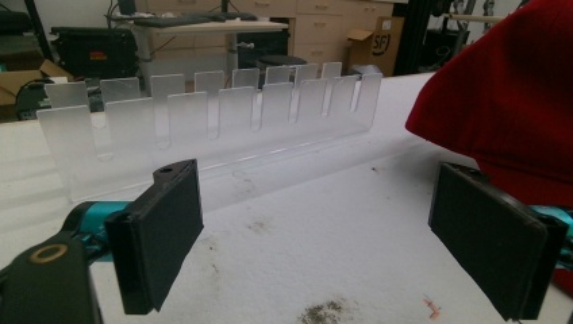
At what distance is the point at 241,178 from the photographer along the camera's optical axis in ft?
0.796

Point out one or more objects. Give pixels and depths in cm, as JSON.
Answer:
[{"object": "cap", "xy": [507, 101], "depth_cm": 22.4}]

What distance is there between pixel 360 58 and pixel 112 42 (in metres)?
2.222

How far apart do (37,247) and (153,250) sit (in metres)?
0.023

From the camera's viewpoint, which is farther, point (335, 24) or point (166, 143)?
point (335, 24)

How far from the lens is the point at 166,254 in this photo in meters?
0.076

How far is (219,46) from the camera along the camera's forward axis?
2208 mm

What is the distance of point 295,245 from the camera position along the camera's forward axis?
0.182 metres

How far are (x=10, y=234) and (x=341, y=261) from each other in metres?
0.200

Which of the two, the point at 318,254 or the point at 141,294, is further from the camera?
the point at 318,254

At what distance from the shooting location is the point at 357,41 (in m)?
2.966

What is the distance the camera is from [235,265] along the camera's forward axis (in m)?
0.165

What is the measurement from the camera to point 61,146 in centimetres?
18.6

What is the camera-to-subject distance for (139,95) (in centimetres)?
25.3

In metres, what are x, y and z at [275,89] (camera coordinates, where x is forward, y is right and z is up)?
(0.253, -0.010, 0.062)

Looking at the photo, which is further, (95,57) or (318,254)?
(95,57)

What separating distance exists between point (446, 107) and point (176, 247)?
0.250 meters

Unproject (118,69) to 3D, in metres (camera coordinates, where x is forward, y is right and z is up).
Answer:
(2.232, -1.290, 0.710)
